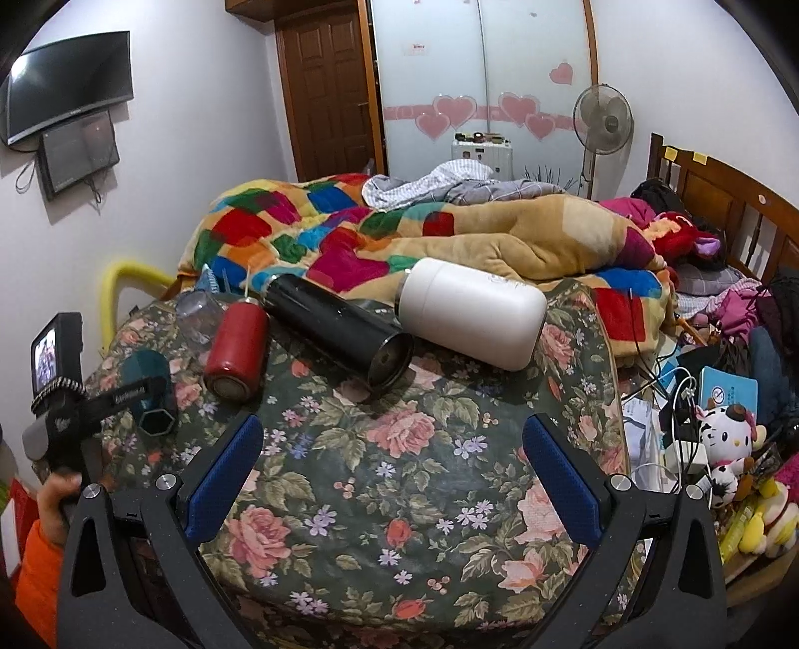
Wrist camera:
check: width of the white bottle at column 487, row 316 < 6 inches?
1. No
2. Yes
2.

